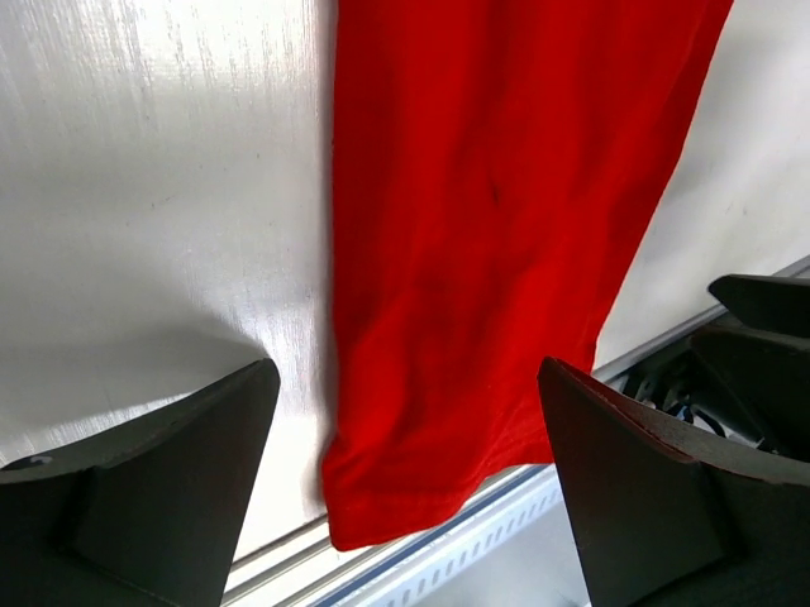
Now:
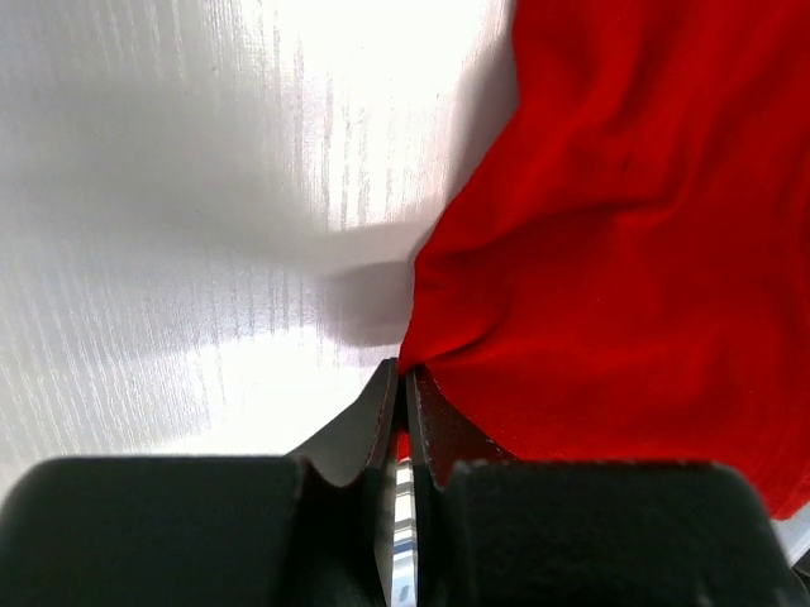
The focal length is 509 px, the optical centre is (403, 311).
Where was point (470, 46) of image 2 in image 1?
[296, 102]
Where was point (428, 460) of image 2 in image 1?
on the gripper
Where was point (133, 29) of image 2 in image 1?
out of view
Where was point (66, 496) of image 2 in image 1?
on the gripper
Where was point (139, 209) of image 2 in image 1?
out of view
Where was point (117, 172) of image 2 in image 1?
out of view
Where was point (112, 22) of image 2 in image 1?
out of view
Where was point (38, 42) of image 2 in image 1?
out of view
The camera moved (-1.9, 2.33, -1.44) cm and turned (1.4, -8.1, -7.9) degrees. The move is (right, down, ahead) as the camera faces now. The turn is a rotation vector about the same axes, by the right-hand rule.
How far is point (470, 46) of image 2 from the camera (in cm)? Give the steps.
In image 1: (296, 102)
Lens distortion: small
Corrected for the turn = (296, 102) rotated by (-1.4, 8.1, 7.9) degrees = (398, 112)
Parallax in x = 398 - 470 = -72 px
Pixels from centre = 398 - 403 = -5 px
Depth = (focal length × move right - pixels from centre × move ahead) / parallax = (509 × (-1.9) - (-5) × (-1.44)) / (-72) = (-967.1 - 7.2) / (-72) = -974.3 / (-72) = 13.5 cm
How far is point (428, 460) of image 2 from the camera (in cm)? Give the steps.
In image 1: it moves with the camera, so can't triangulate
Depth by eye ≈ 7.7 cm
